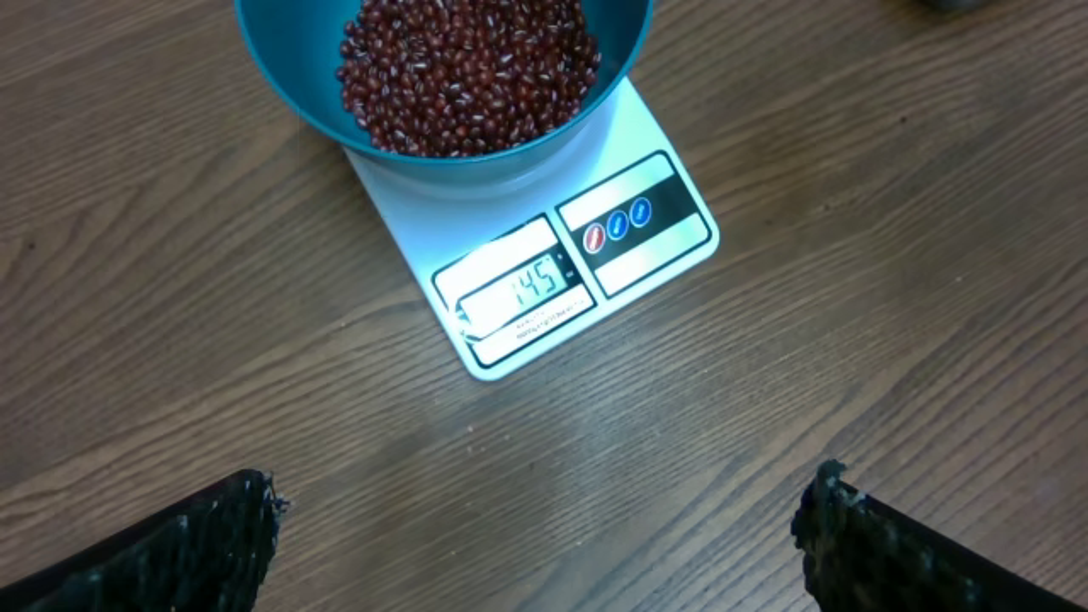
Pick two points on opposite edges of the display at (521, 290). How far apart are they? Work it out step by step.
Actual size: about 5.3 cm
Edges: (467, 321), (558, 270)
Size in the image = sqrt((558 - 467)^2 + (321 - 270)^2) = 104 px
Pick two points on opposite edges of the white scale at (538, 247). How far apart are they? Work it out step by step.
Actual size: about 15.1 cm
Edges: (413, 271), (661, 133)
Size in the image = sqrt((661 - 413)^2 + (271 - 133)^2) = 284 px
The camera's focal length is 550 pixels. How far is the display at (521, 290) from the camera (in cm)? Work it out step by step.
Depth = focal length * actual size / size in the image = 550 * 5.3 / 104 = 28.0 cm
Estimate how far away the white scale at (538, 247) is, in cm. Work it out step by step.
Depth = focal length * actual size / size in the image = 550 * 15.1 / 284 = 29.2 cm
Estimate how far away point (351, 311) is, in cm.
29.8
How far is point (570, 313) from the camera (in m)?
0.287
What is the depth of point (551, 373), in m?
0.296
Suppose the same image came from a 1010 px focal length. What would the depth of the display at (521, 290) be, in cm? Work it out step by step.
Depth = focal length * actual size / size in the image = 1010 * 5.3 / 104 = 51.5 cm
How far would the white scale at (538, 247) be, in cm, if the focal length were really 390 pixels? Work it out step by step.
Depth = focal length * actual size / size in the image = 390 * 15.1 / 284 = 20.7 cm
